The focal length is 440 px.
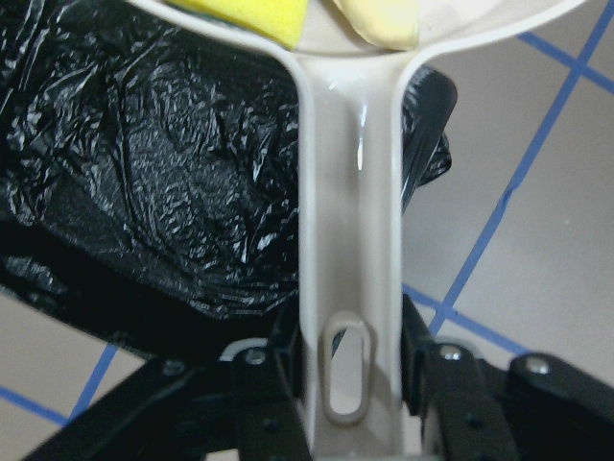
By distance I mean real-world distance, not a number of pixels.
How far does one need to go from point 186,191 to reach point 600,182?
35.8 centimetres

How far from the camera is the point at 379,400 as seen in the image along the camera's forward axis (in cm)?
14.4

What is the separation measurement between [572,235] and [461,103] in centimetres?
15.4

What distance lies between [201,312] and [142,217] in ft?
0.274

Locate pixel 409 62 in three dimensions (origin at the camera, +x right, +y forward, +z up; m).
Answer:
(0.032, 0.146, 0.055)

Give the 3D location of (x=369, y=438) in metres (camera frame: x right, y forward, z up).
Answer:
(0.019, 0.145, -0.068)

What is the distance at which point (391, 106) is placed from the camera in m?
0.143

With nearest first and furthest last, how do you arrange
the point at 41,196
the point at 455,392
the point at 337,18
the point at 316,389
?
the point at 455,392
the point at 316,389
the point at 337,18
the point at 41,196

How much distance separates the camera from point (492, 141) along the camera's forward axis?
39.4cm

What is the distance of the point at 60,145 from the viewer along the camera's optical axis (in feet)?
1.055

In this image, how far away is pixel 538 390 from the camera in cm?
9.9

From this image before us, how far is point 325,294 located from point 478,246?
0.282 m

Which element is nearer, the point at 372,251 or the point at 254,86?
the point at 372,251

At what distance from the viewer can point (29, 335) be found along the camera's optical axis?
0.370m

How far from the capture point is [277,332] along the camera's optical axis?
0.128 m

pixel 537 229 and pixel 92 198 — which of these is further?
pixel 537 229

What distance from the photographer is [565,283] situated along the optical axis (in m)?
0.394

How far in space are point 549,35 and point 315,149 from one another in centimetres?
36.5

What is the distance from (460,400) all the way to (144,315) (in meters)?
0.296

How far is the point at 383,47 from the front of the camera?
161mm

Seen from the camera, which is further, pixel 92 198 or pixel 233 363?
pixel 92 198

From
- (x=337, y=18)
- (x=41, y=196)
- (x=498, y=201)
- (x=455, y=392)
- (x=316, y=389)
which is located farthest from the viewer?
(x=498, y=201)

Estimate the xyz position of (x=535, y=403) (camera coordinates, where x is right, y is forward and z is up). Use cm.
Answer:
(5.1, 10.0, -3.9)
